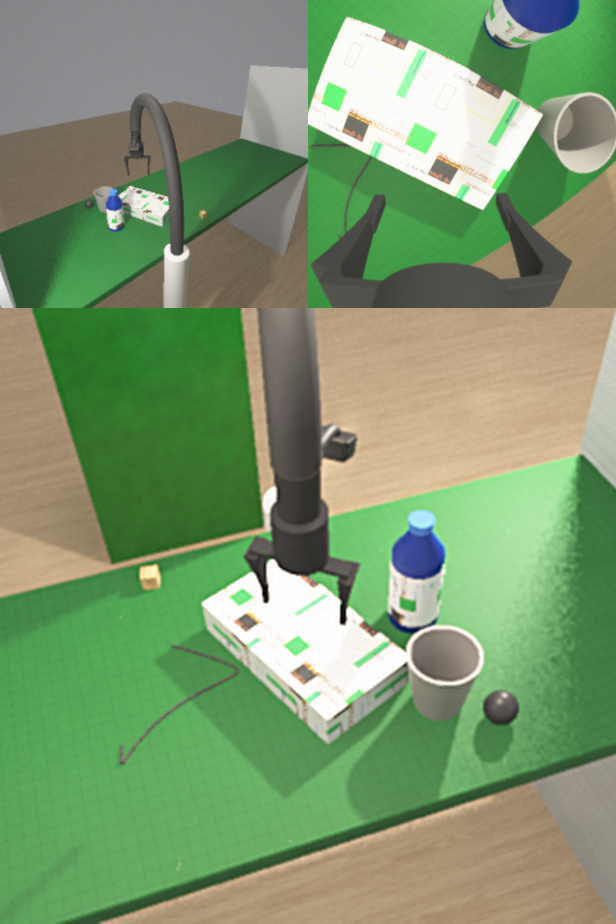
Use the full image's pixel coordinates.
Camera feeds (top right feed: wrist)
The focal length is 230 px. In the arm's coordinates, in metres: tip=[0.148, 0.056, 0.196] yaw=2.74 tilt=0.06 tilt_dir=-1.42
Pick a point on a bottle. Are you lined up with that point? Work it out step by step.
Bottle: at (537, 0)
Where the gripper would land: (442, 159)
Gap right in the picture ~ 0.072 m
Gap up in the picture ~ 0.152 m
Picture right, in the arm's axes = (cos(yaw), sin(yaw)) = (cos(2.74), sin(2.74)) = (-0.920, 0.391)
Picture up, in the arm's axes = (-sin(yaw), cos(yaw)) = (-0.391, -0.920)
Move = gap right * picture right + gap up * picture up = 0.072 * (-0.920, 0.391) + 0.152 * (-0.391, -0.920) = (-0.126, -0.112) m
Goal = tip + move = (0.148, 0.056) + (-0.126, -0.112) = (0.022, -0.056) m
Length of the move = sqrt((-0.126)**2 + (-0.112)**2) = 0.169 m
Lined up (within 0.02 m)? 0.169 >= 0.02, so no
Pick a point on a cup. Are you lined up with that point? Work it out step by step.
Cup: at (579, 130)
Where the gripper would land: (442, 159)
Gap right in the picture ~ 0.186 m
Gap up in the picture ~ 0.035 m
Picture right, in the arm's axes = (cos(yaw), sin(yaw)) = (cos(2.74), sin(2.74)) = (-0.920, 0.391)
Picture up, in the arm's axes = (-sin(yaw), cos(yaw)) = (-0.391, -0.920)
Move = gap right * picture right + gap up * picture up = 0.186 * (-0.920, 0.391) + 0.035 * (-0.391, -0.920) = (-0.185, 0.041) m
Goal = tip + move = (0.148, 0.056) + (-0.185, 0.041) = (-0.037, 0.097) m
Length of the move = sqrt((-0.185)**2 + 0.041**2) = 0.189 m
Lined up (within 0.02 m)? 0.189 >= 0.02, so no
